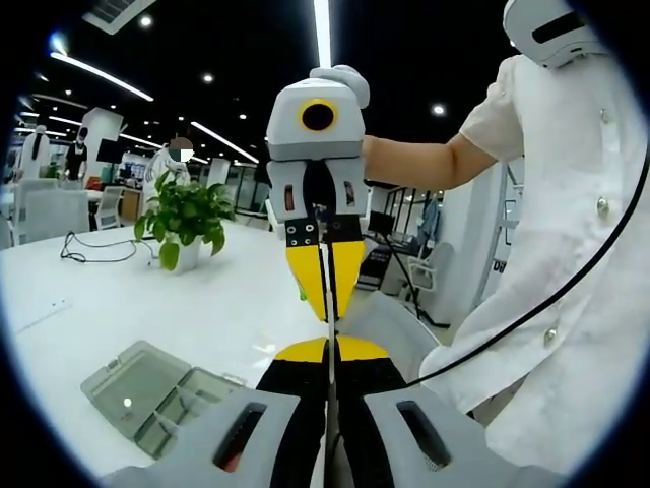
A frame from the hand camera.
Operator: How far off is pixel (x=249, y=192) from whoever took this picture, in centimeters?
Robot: 467.2
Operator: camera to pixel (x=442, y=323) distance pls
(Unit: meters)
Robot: 2.045
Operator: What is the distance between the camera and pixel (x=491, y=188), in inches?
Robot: 67.5
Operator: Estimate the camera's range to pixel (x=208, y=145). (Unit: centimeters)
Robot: 453.7
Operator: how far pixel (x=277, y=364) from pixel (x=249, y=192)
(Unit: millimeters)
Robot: 5104
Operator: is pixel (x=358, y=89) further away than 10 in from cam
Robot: no
